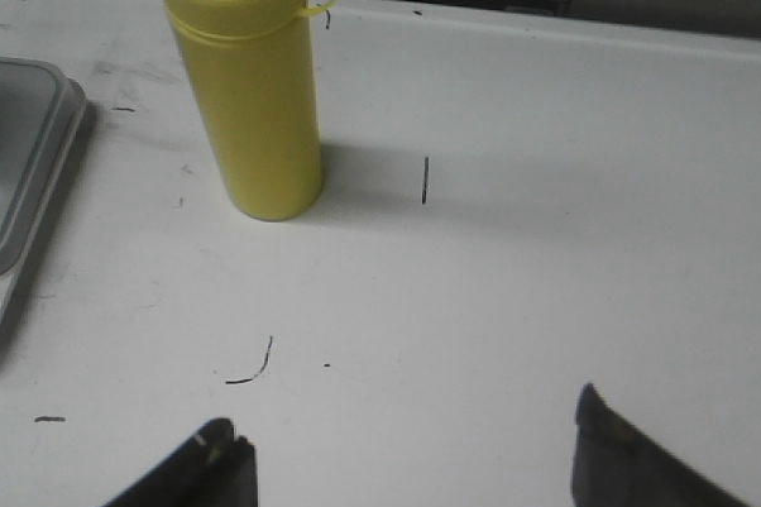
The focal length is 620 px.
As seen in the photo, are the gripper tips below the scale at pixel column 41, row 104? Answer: Yes.
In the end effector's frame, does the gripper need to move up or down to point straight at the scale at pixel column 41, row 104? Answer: Up.
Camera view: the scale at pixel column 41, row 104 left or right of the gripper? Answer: Left.
